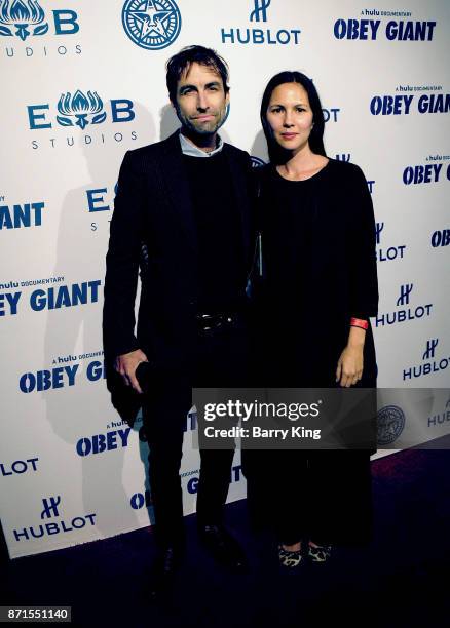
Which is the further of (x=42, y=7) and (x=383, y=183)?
(x=383, y=183)

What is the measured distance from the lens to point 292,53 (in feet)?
7.20

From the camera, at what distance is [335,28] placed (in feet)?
7.39

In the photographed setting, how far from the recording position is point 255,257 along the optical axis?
6.40 ft

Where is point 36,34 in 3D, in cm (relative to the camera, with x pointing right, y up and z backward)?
(-80, 118, -184)

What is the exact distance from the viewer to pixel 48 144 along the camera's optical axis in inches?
76.9

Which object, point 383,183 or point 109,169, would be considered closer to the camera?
point 109,169

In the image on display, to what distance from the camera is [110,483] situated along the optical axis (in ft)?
8.25

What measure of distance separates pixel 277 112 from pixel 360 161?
0.91 metres

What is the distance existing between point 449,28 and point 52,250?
8.38 ft

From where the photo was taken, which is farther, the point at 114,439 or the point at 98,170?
the point at 114,439

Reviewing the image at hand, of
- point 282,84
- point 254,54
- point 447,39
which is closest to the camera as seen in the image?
point 282,84

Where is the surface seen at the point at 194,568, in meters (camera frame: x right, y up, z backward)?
(-0.16, -1.33, -2.27)

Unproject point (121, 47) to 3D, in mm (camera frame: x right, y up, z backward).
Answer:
(-458, 1183, -1934)

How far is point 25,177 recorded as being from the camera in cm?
196

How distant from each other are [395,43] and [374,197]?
824mm

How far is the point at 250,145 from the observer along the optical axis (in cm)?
223

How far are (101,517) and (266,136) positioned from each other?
7.51 ft

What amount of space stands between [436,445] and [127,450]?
7.03ft

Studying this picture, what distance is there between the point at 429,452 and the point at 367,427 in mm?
1103

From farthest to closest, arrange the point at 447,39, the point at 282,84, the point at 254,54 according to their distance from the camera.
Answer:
the point at 447,39, the point at 254,54, the point at 282,84

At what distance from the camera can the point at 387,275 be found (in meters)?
2.74

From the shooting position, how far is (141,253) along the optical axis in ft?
6.39
